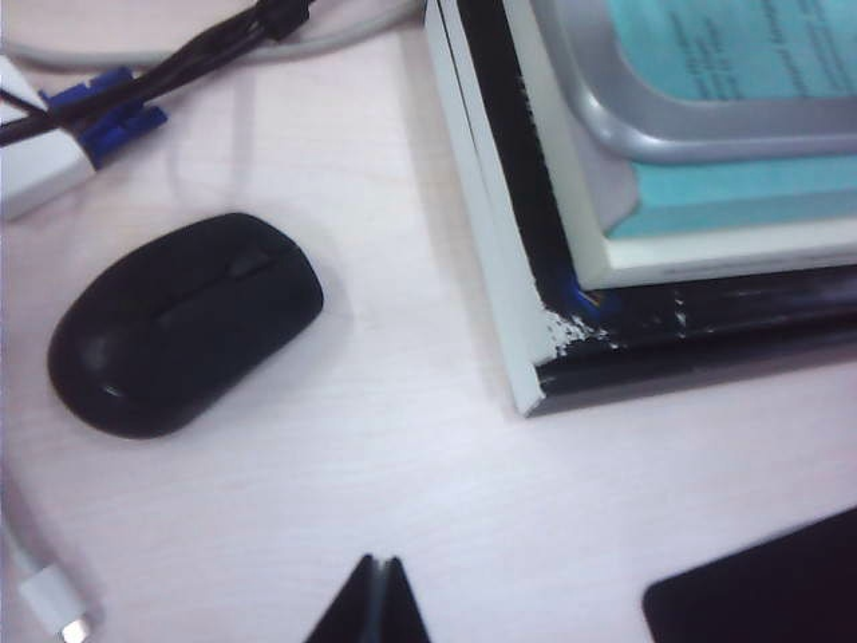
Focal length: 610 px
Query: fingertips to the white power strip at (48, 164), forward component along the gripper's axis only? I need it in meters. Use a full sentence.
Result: The remaining forward travel before the fingers are even with the white power strip at (48, 164) is 0.170 meters.
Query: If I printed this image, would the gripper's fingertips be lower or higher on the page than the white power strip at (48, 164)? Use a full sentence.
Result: The gripper's fingertips are lower in the image.
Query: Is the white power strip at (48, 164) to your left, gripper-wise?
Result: Yes
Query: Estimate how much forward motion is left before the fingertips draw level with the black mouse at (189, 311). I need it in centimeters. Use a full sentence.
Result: Projected onto the approach axis, the distance from the fingertips to the black mouse at (189, 311) comes to 12.2 centimeters.
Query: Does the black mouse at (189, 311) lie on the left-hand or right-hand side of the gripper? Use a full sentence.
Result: With the gripper as reference, the black mouse at (189, 311) sits to the left.
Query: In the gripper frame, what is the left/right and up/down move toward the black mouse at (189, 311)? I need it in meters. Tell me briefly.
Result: Go 0.079 meters left and 0.020 meters down.
